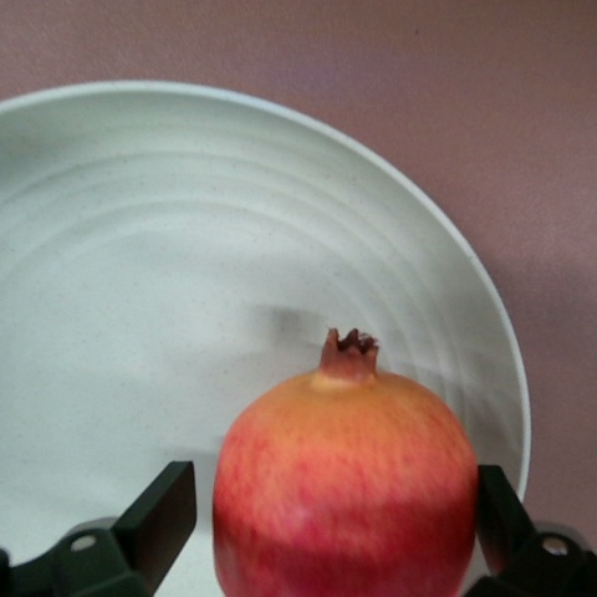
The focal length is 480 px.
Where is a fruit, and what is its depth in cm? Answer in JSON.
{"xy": [345, 488], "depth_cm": 11.2}
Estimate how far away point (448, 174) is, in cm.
16.6
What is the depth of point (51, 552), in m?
0.103
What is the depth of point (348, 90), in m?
0.159
